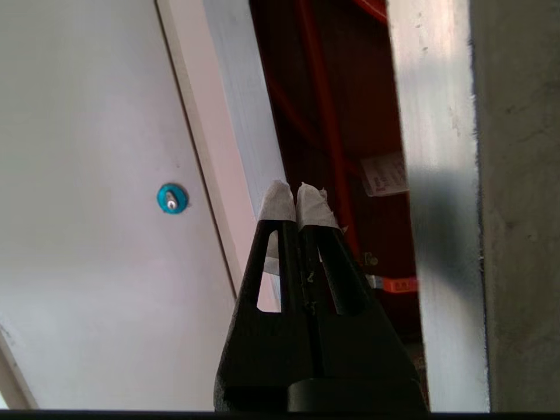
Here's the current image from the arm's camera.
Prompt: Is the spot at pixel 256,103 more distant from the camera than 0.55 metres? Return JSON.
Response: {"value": false}

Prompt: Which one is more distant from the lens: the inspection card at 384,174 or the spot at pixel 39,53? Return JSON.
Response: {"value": "spot at pixel 39,53"}

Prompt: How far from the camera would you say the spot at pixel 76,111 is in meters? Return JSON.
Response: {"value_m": 0.597}

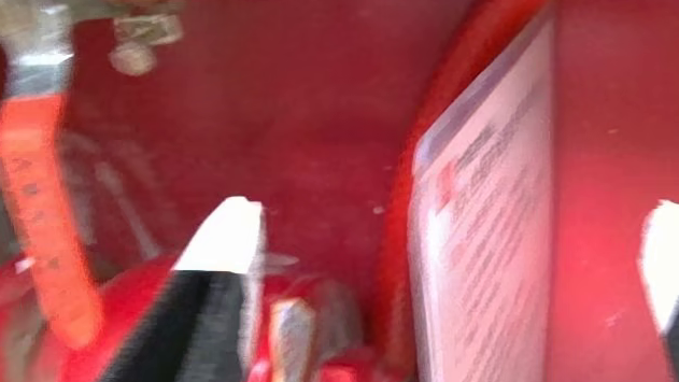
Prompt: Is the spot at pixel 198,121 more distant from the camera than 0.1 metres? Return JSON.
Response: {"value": true}

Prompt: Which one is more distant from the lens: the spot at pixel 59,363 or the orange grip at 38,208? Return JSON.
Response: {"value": "spot at pixel 59,363"}

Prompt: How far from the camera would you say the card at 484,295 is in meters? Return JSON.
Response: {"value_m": 0.183}

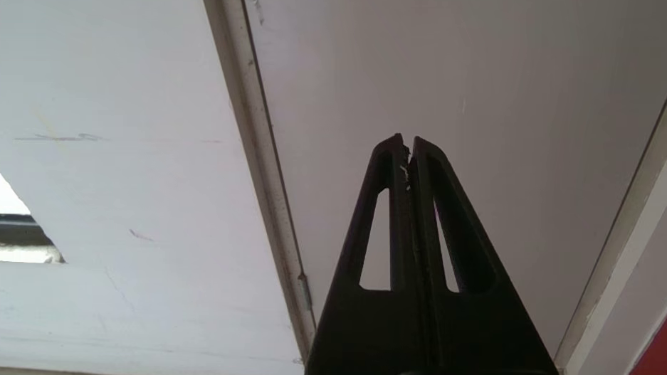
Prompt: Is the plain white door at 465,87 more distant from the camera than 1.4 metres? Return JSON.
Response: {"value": false}

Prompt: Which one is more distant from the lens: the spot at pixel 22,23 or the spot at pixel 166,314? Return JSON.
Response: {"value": "spot at pixel 166,314"}

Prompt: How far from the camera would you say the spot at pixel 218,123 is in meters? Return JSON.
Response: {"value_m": 0.621}

